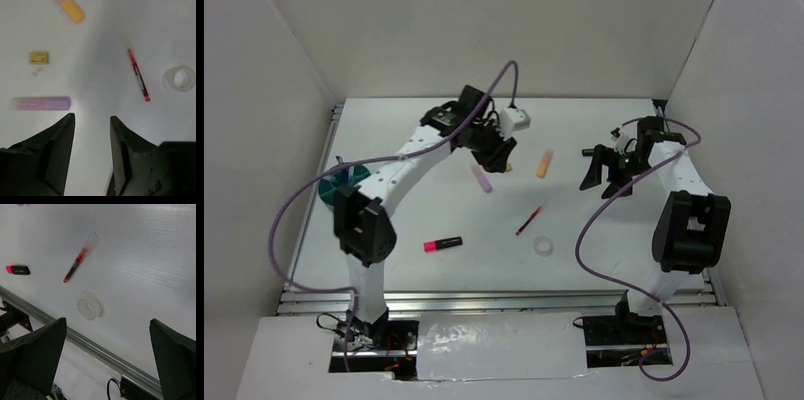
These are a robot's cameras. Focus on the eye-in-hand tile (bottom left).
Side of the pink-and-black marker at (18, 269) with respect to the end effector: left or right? Left
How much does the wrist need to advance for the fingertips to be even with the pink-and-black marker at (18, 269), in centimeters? Approximately 26.7 cm
